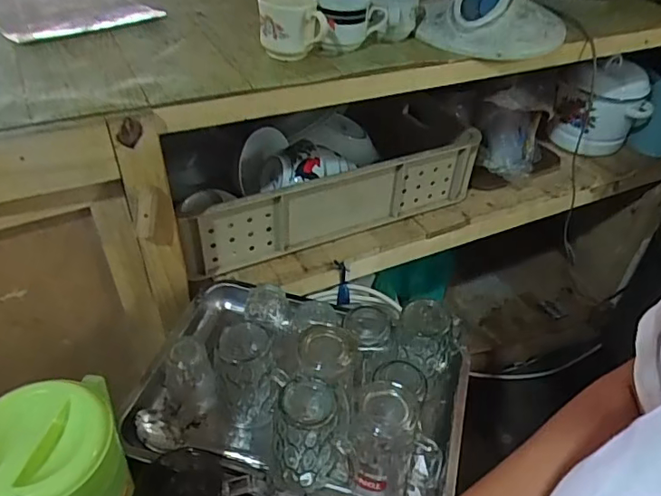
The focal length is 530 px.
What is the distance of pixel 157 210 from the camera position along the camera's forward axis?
2.219 feet

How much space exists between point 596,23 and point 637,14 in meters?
0.148

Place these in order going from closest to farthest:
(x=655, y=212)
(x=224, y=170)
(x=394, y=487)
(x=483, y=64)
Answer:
(x=394, y=487), (x=483, y=64), (x=224, y=170), (x=655, y=212)

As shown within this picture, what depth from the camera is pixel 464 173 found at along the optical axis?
1.041 metres

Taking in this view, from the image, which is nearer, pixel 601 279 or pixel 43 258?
pixel 43 258

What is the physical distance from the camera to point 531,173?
44.08 inches

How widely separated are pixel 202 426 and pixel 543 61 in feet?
2.472

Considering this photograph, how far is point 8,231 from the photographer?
2.124 ft

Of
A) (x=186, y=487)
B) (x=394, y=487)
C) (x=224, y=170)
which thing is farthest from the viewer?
(x=224, y=170)

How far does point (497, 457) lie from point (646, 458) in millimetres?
1354

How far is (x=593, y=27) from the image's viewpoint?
960 millimetres

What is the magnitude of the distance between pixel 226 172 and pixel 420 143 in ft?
1.499

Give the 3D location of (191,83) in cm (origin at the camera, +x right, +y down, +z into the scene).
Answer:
(-16.9, -19.9, 65.8)

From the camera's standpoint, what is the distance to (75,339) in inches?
30.88

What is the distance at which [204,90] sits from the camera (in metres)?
0.652

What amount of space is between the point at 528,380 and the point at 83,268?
1.150 m

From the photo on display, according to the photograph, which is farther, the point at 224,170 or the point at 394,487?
the point at 224,170

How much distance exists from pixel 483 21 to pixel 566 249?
996mm

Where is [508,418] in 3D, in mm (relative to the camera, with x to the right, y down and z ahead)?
(482, 462, 1416)

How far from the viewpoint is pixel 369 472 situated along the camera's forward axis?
0.544 m

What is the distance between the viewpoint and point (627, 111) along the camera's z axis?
1.180m

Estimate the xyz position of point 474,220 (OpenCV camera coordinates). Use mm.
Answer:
(286, -54, 1052)

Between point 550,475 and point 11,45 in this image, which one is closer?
point 550,475
